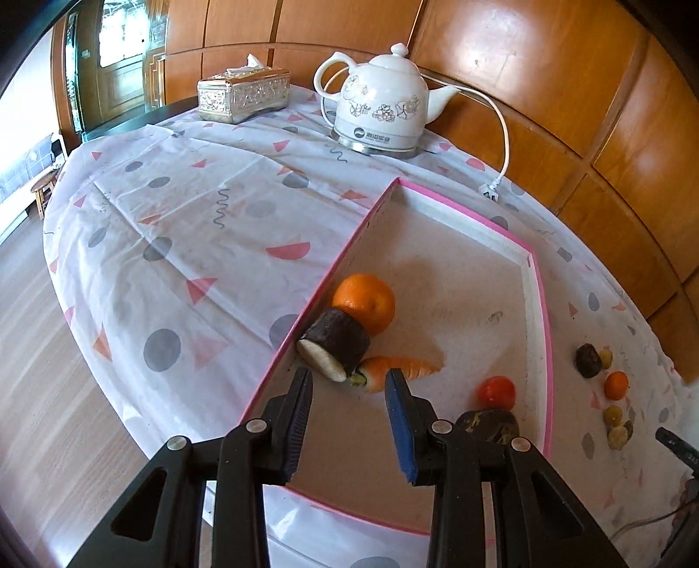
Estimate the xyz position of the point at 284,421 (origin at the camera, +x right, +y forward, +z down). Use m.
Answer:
(-0.020, 0.078, 0.037)

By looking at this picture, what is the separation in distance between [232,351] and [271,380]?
44 millimetres

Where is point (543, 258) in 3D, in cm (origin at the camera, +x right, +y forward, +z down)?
(27.9, 30.5, -6.5)

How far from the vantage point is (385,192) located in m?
0.249

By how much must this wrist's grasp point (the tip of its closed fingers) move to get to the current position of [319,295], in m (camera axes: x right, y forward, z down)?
(-0.017, 0.033, -0.040)

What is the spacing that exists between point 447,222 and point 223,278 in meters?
0.242

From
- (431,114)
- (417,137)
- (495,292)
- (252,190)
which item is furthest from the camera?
(417,137)

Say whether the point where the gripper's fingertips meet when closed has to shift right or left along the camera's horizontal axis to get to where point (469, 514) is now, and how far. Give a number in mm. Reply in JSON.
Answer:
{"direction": "right", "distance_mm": 27}

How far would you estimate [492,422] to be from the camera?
0.133 meters

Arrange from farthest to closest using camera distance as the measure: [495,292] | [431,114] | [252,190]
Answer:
[431,114] → [252,190] → [495,292]

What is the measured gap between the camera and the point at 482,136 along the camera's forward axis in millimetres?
380

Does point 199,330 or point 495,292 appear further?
point 495,292

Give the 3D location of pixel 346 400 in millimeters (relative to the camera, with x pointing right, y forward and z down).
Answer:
(-1, 155, 58)

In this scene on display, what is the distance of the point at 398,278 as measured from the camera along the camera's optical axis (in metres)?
0.220

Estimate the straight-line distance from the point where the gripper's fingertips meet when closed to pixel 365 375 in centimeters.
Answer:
2.2

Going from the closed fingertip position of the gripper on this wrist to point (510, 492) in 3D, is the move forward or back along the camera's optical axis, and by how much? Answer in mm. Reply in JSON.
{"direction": "back", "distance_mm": 82}

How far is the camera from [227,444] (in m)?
0.064

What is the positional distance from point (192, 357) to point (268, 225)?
13.9cm

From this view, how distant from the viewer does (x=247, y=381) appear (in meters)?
0.151

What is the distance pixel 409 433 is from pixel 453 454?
0.64 inches

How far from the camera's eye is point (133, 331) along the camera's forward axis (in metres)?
0.150

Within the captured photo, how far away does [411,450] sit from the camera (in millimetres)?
69

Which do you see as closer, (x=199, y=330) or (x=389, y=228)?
(x=199, y=330)

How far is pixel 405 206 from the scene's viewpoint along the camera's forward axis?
0.288m

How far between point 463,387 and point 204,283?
0.206 meters

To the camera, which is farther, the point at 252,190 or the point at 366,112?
the point at 366,112

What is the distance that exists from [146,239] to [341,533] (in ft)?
0.921
